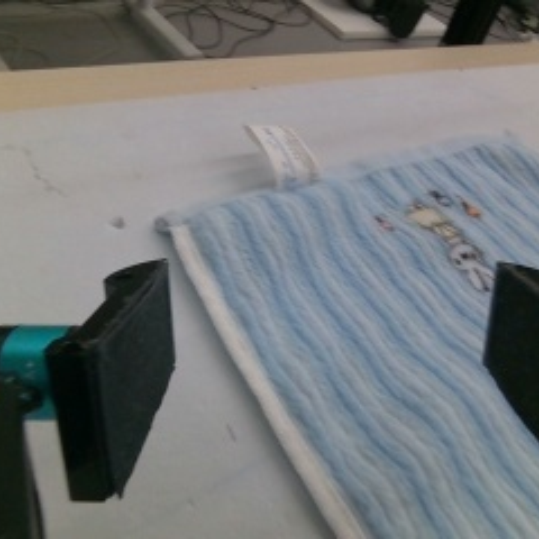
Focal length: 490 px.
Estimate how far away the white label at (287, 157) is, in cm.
26.0
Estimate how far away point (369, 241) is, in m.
0.231
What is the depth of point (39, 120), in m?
0.238
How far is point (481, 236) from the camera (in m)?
0.253
